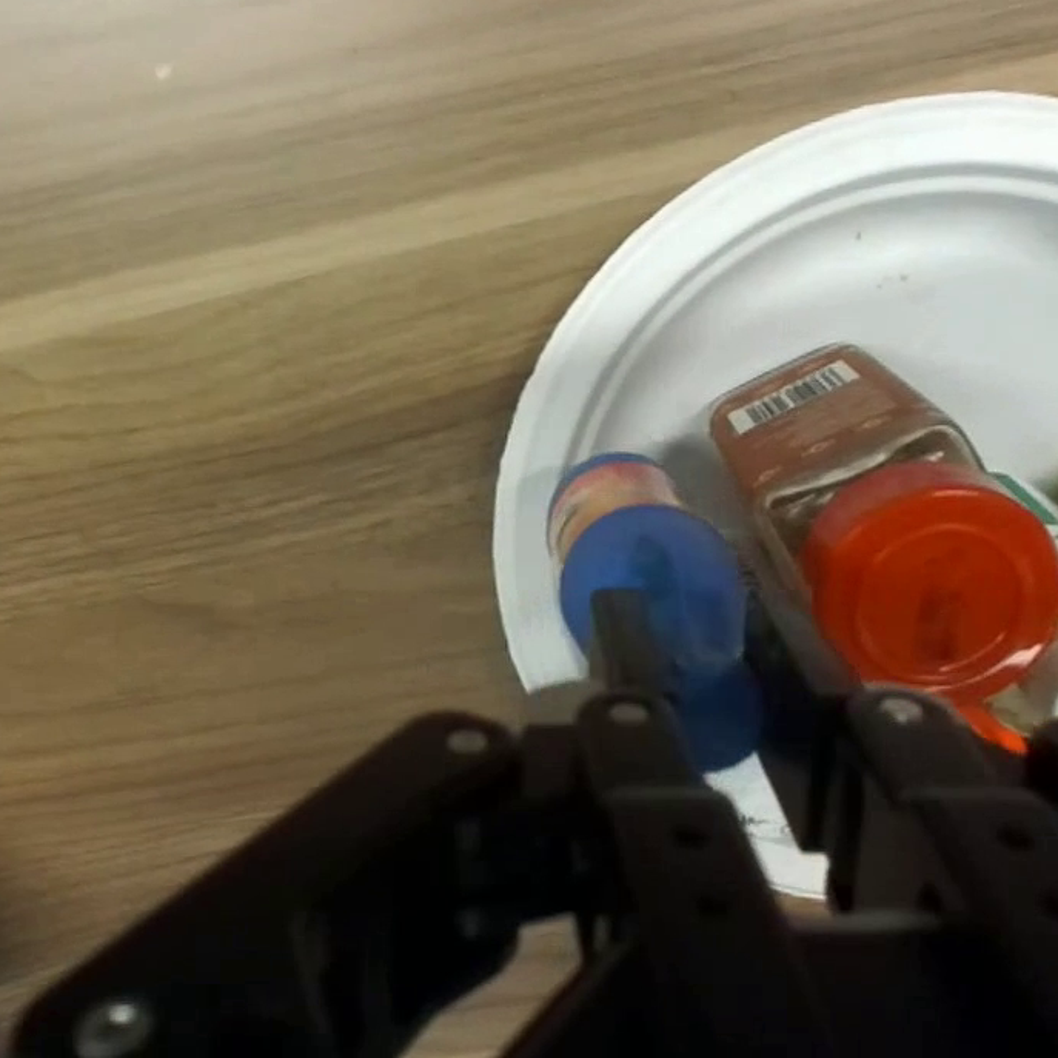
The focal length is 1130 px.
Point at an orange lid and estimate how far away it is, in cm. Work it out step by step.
Pixel: (926, 559)
Opposite edges: (838, 494), (1025, 668)
Apparent size = sqrt((1025 - 838)^2 + (668 - 494)^2) = 255 px
True size: about 4.5 cm
Distance = focal length * true size / apparent size = 1130 * 4.5 / 255 = 19.9 cm
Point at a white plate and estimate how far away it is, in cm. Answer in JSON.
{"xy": [1001, 236], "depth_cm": 27.6}
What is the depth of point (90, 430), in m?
0.31
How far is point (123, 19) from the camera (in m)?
0.27
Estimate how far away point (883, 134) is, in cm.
25.5
